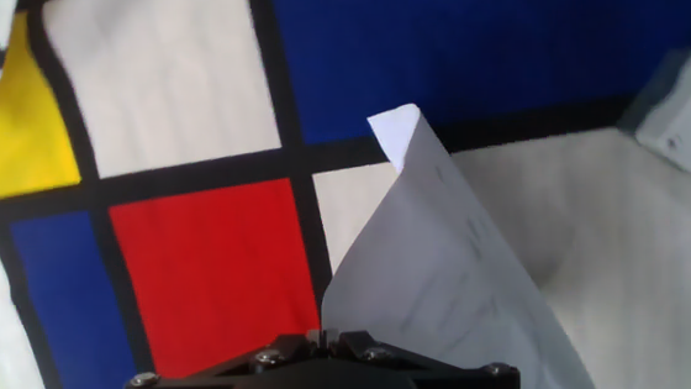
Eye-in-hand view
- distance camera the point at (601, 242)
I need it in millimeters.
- 466 mm
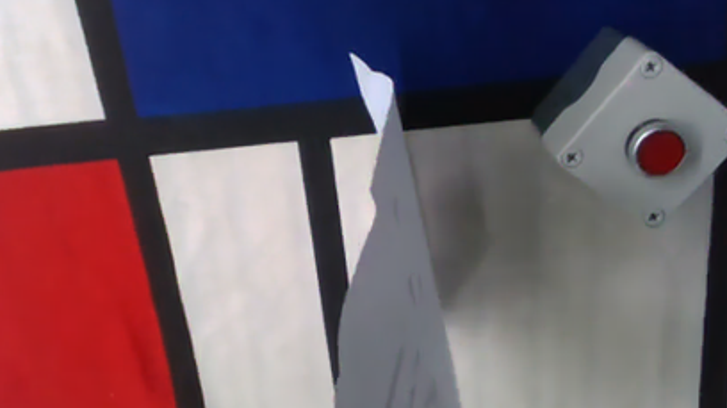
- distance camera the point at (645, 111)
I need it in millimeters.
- 428 mm
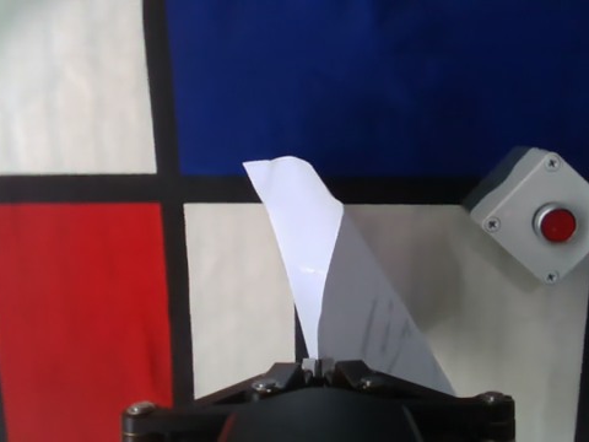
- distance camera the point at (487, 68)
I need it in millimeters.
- 449 mm
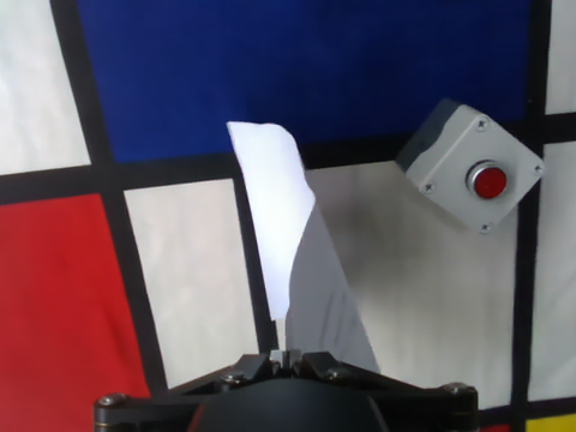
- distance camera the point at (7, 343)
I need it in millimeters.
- 530 mm
